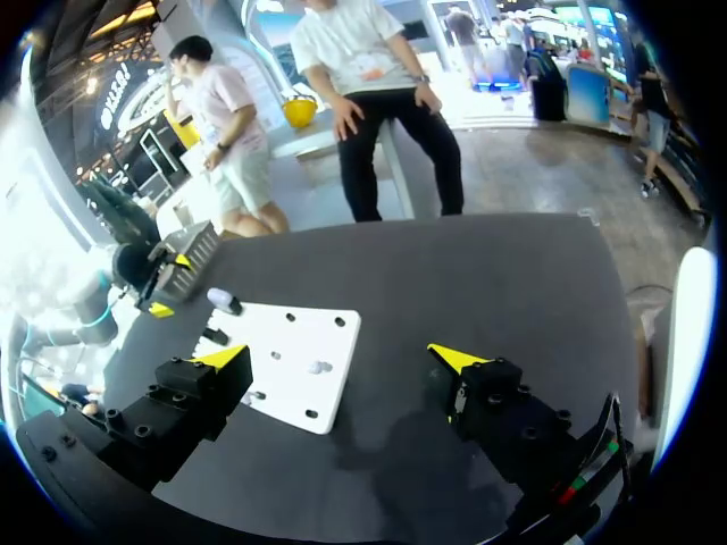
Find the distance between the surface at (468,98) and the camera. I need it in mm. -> 2365 millimeters
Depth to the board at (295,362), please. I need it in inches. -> 11.2 inches
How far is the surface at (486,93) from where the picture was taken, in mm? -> 2270 millimeters
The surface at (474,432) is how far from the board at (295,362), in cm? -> 26.1 centimeters
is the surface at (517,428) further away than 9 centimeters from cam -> No
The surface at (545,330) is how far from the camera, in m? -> 0.189 meters
